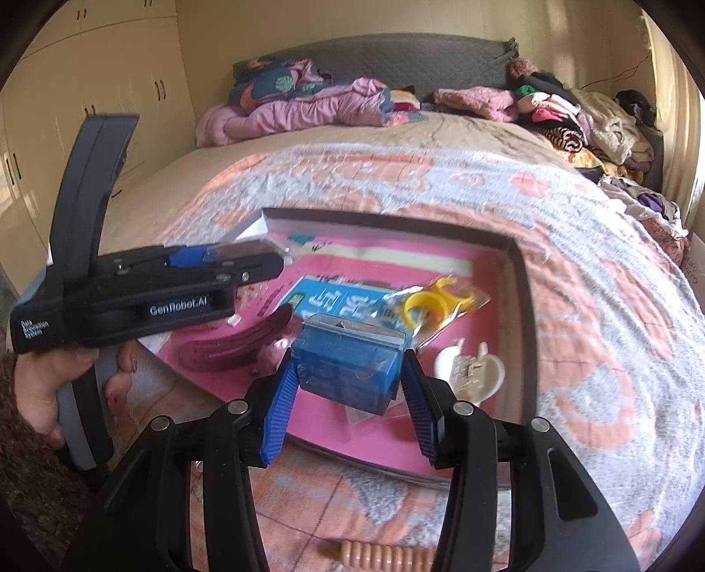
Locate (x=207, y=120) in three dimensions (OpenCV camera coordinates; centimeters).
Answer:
(-83.4, -98.7, 119.2)

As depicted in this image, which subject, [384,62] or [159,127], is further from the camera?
[159,127]

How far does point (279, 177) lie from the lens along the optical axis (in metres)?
0.53

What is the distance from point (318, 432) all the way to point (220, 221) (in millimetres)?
372

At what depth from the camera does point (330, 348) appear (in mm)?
100

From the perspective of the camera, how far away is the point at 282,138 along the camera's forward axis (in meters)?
0.99

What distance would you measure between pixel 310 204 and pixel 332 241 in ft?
0.39

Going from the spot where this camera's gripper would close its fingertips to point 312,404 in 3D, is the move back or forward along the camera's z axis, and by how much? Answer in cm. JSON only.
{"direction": "forward", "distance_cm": 3.5}

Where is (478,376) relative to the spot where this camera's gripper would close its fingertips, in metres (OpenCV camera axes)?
(0.069, 0.012, 0.002)

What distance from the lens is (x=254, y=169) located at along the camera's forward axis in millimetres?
595

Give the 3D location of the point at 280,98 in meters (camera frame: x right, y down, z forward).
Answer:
(-0.345, -0.937, 1.059)

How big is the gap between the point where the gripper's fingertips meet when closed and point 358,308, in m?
0.10

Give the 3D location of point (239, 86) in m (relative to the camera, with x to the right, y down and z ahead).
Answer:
(-0.584, -1.075, 1.046)

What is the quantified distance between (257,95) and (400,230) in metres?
1.29

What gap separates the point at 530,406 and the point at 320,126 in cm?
128.5

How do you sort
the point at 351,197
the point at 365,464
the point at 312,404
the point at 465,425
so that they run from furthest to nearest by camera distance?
the point at 351,197 → the point at 312,404 → the point at 365,464 → the point at 465,425

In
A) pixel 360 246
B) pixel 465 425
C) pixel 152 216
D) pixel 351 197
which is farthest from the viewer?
pixel 152 216

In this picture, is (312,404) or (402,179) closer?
(312,404)

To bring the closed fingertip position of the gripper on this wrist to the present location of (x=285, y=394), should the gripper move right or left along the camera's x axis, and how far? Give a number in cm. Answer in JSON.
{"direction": "left", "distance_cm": 2.4}

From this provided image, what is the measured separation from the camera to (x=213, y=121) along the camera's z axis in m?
1.16

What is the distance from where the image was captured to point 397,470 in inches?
3.93

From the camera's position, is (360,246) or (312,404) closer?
(312,404)

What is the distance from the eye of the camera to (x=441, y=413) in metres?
0.07

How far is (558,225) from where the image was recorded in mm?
305

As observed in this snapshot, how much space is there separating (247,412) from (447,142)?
2.743ft

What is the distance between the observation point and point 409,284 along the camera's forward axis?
0.24 metres
